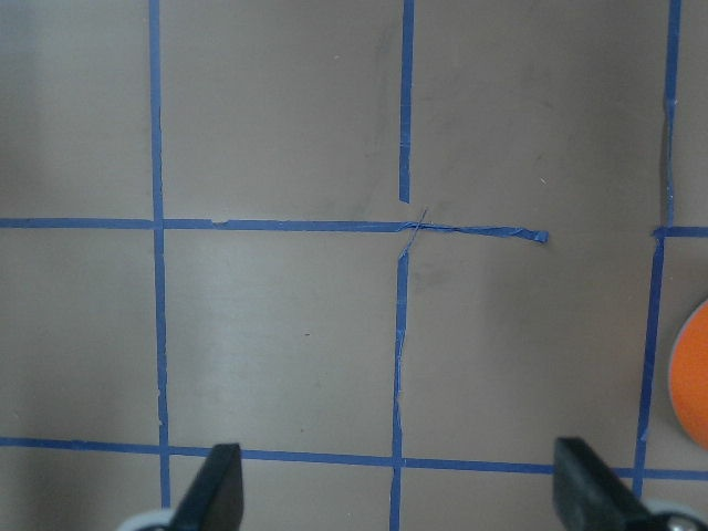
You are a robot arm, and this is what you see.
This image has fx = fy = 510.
A string stretched from the surface at (93, 430) to the surface at (500, 428) would measure 42 centimeters.
Along the camera's viewing axis, the surface at (500, 428) is 51 centimeters out.
The surface at (422, 21) is at a depth of 47 centimeters.
In this image, the depth of the surface at (93, 430) is roughly 54 centimeters.
The distance from the camera to the surface at (184, 159) is 51 centimeters.
The distance separating the surface at (422, 21) and the surface at (35, 438) is roughly 58 centimeters.
The distance of the surface at (386, 480) from the surface at (84, 230) is about 40 centimeters.
